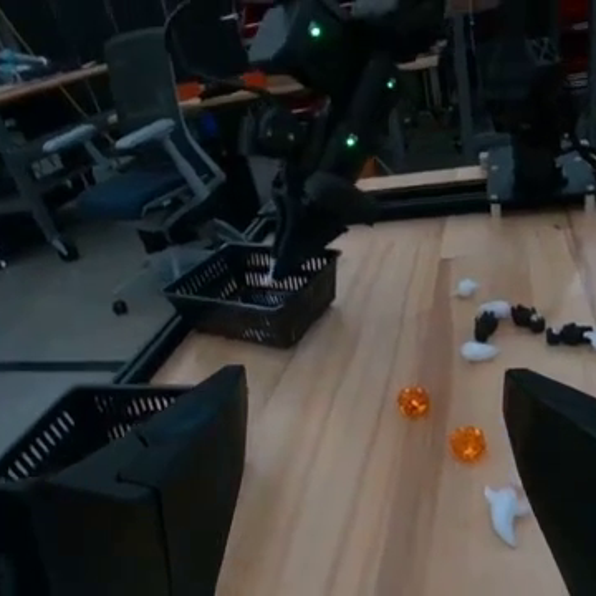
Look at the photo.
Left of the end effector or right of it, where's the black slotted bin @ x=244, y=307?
left
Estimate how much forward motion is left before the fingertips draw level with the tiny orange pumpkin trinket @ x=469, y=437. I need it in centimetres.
roughly 20.0 cm
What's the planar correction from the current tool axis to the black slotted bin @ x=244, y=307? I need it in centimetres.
10.8 cm to the left, 11.1 cm down
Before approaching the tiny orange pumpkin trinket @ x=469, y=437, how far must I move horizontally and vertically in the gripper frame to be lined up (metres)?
0.065 m to the right, 0.145 m down
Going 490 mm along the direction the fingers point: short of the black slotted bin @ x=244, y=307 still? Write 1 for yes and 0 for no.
0
